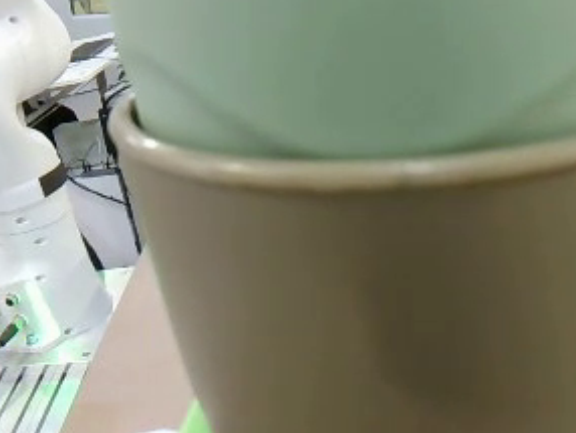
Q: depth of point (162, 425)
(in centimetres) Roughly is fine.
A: Looks like 48 centimetres.
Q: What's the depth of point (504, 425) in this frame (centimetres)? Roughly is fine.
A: Maybe 7 centimetres.
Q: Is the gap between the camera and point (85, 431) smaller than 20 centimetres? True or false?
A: False.
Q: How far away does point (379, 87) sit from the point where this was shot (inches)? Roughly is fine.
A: Roughly 2 inches.
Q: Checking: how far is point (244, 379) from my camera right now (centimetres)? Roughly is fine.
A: Point (244, 379) sits about 8 centimetres away.
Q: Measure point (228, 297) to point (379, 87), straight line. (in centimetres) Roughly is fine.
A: I'd say 3 centimetres.
